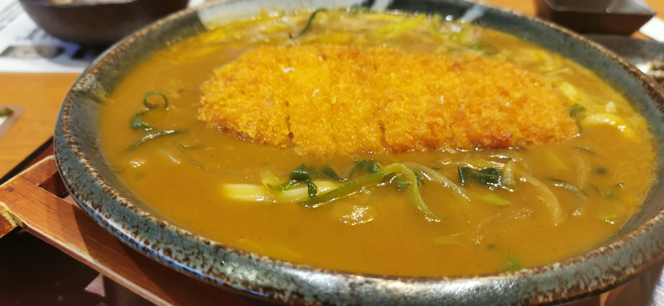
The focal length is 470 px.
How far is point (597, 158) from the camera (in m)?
0.186
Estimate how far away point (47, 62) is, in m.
0.281
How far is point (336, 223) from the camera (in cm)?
15.7
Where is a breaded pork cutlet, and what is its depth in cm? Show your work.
Position in the image: (382, 101)
Opposite edges: (204, 93), (565, 109)
Apparent size = √((565 - 204)² + (109 - 93)²) = 361 px
Actual size ≈ 15.5 cm
Depth = focal length × actual size / apparent size = 470 × 15.5 / 361 = 20.2 cm
